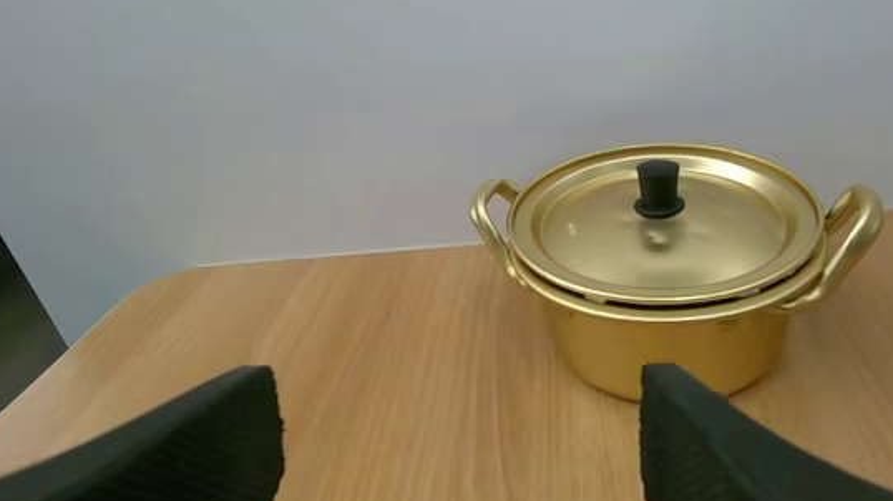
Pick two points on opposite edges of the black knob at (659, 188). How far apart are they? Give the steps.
True span ≈ 3.1 cm
Opposite edges: (659, 160), (659, 218)
Span in pixels = 218 - 160 = 58 px
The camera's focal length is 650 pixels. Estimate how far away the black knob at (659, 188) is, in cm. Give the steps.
Depth = focal length · true span / span in pixels = 650 · 3.1 / 58 = 34.7 cm
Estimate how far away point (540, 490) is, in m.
0.288
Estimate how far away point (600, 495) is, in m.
0.283
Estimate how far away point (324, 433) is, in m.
0.336
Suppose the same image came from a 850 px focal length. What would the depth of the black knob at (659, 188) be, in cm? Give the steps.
Depth = focal length · true span / span in pixels = 850 · 3.1 / 58 = 45.4 cm
